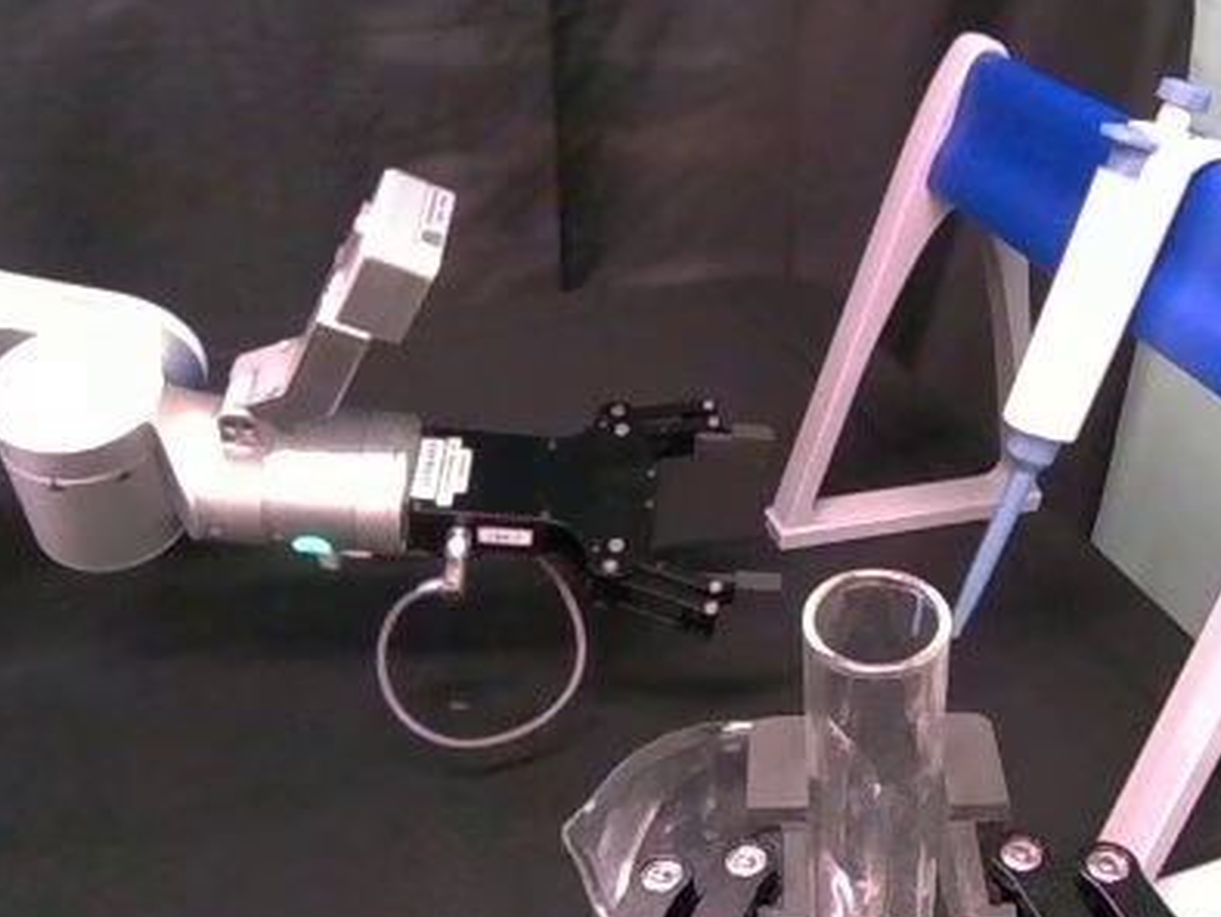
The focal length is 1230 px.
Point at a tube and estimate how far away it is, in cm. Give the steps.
Position in the image: (875, 624)
Endpoints: (810, 786), (943, 786)
Size in the image = 943 - 810 = 133 px
True size ≈ 1.5 cm
Distance = focal length * true size / size in the image = 1230 * 1.5 / 133 = 13.9 cm
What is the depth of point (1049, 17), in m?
0.91
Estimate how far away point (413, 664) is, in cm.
55.7
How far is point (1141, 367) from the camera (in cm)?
108.0
